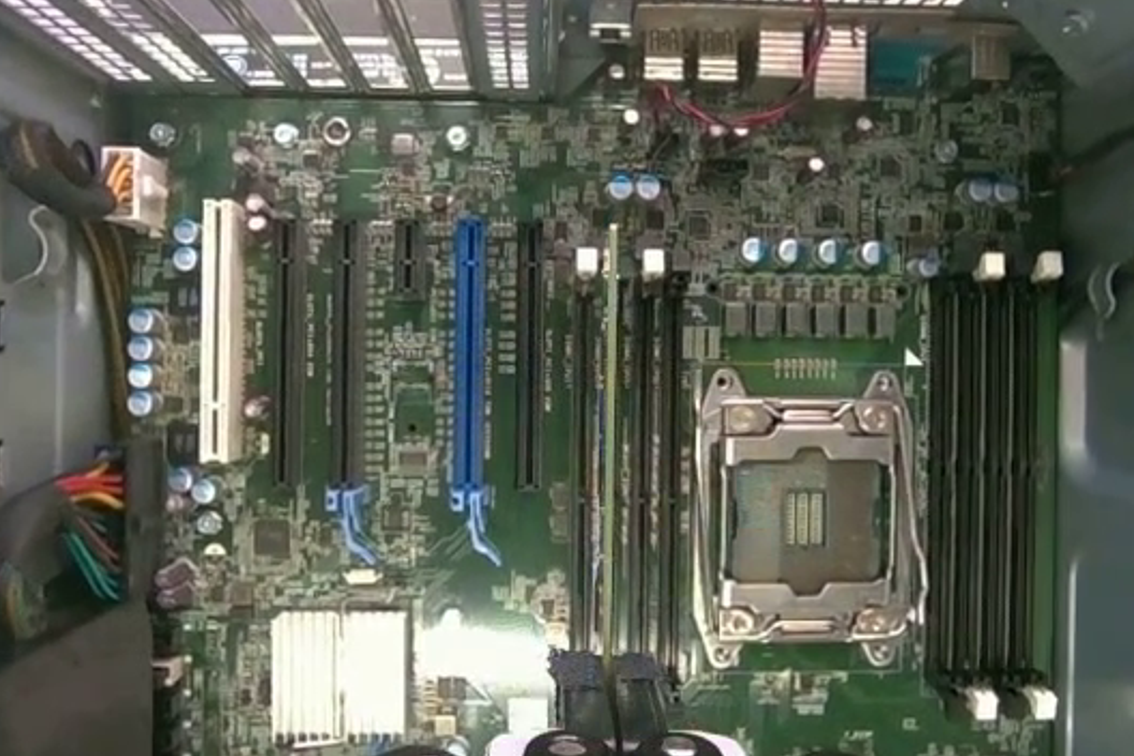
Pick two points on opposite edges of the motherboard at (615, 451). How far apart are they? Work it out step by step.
Real span: about 30.3 cm
Endpoints: (170, 457), (1050, 446)
Span in pixels = sqrt((1050 - 170)^2 + (457 - 446)^2) = 880 px
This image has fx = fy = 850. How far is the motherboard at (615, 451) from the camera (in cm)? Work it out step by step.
Depth = focal length * real span / span in pixels = 850 * 30.3 / 880 = 29.3 cm
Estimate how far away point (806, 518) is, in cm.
29.0
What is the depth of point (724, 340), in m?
0.292
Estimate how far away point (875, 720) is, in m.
0.294
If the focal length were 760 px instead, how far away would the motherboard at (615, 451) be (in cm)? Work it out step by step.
Depth = focal length * real span / span in pixels = 760 * 30.3 / 880 = 26.2 cm
